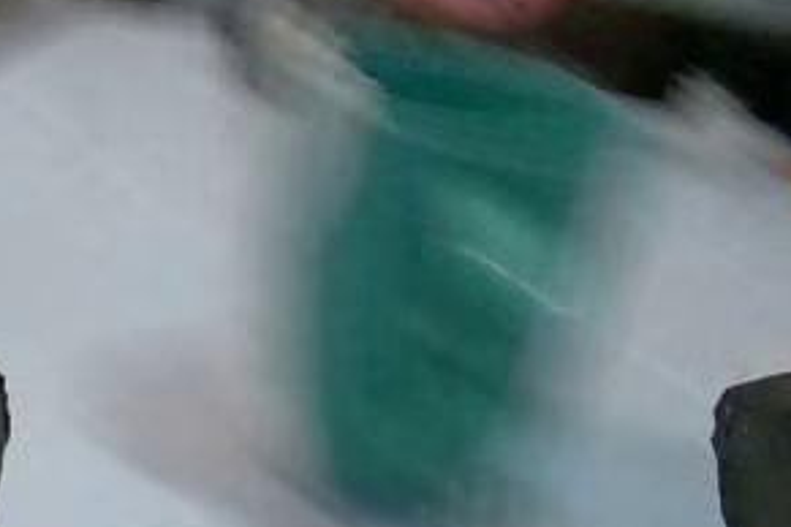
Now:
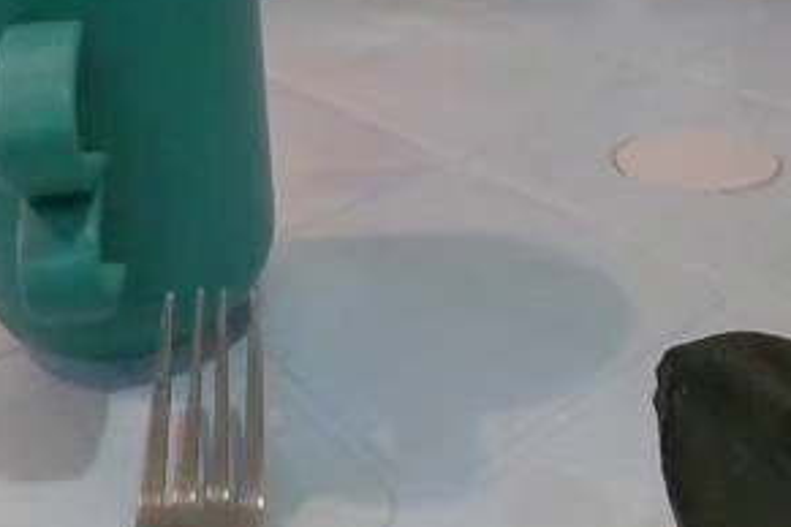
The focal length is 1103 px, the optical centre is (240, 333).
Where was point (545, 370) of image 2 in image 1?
out of view
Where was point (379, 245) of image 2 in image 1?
[611, 429]
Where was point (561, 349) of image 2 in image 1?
out of view
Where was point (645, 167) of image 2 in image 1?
out of view
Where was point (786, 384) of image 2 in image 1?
on the gripper
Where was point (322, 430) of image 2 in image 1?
out of view
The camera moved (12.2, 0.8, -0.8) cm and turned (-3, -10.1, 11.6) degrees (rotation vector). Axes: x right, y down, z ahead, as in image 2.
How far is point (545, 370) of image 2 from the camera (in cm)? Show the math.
Same point in image 1: out of view, so can't triangulate
Depth: about 23.4 cm
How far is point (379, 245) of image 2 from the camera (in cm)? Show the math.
Same point in image 1: (611, 429)
Lens distortion: small
Corrected for the turn = (611, 429) rotated by (3, 10.1, -11.6) degrees = (849, 273)
Shift in x = 849 - 379 = 470 px
Pixels from centre = 849 - 240 = 609 px
Depth = (focal length * move right - pixels from centre * move ahead) / shift = (1103 * 12.2 - 609 * (-0.8)) / 470 = (13456.6 - (-487.2)) / 470 = 13943.8 / 470 = 29.7 cm
